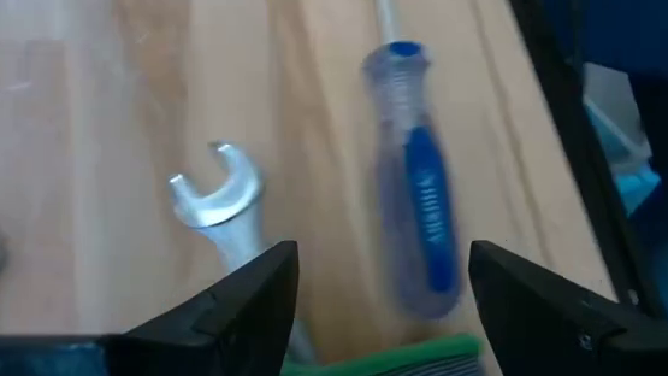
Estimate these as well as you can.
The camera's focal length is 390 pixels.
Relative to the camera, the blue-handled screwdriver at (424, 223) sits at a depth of 0.12 m.
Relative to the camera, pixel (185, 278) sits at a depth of 0.13 m.
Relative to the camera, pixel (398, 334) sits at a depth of 0.13 m.
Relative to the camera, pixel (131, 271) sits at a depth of 0.13 m.
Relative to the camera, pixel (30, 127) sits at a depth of 0.14 m.
